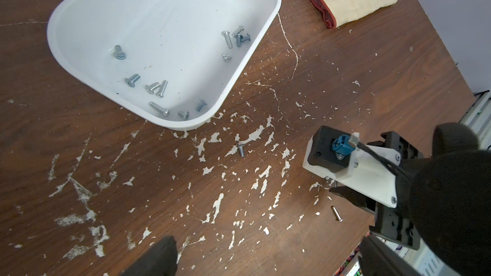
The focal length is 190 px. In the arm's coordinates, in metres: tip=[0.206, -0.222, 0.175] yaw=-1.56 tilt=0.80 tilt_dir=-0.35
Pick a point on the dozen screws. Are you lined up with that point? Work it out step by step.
Dozen screws: at (153, 87)
Spot straight below the gripper: (223, 213)
Error right in the picture: about -0.094 m
Error up in the picture: about 0.143 m
Picture right, in the arm's axes = (cos(yaw), sin(yaw)) = (cos(-1.56), sin(-1.56)) = (0.011, -1.000)
Picture up, in the arm's axes = (-sin(yaw), cos(yaw)) = (1.000, 0.011)
Move = error right * picture right + error up * picture up = -0.094 * (0.011, -1.000) + 0.143 * (1.000, 0.011) = (0.142, 0.096) m
New position = tip + move = (0.206, -0.222) + (0.142, 0.096) = (0.348, -0.126) m
Distance to move = sqrt(0.142^2 + 0.096^2) = 0.171 m
Lined up (within 0.02 m)? 0.171 >= 0.02, so no
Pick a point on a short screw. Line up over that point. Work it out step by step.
Short screw: at (241, 149)
Spot straight below the gripper: (223, 213)
Error right in the picture: about 0.020 m
Error up in the picture: about 0.077 m
Picture right, in the arm's axes = (cos(yaw), sin(yaw)) = (cos(-1.56), sin(-1.56)) = (0.011, -1.000)
Picture up, in the arm's axes = (-sin(yaw), cos(yaw)) = (1.000, 0.011)
Move = error right * picture right + error up * picture up = 0.020 * (0.011, -1.000) + 0.077 * (1.000, 0.011) = (0.077, -0.019) m
New position = tip + move = (0.206, -0.222) + (0.077, -0.019) = (0.283, -0.241) m
Distance to move = sqrt(0.077^2 + (-0.019)^2) = 0.079 m
Lined up already (within 0.02 m)? 0.079 >= 0.02, so no
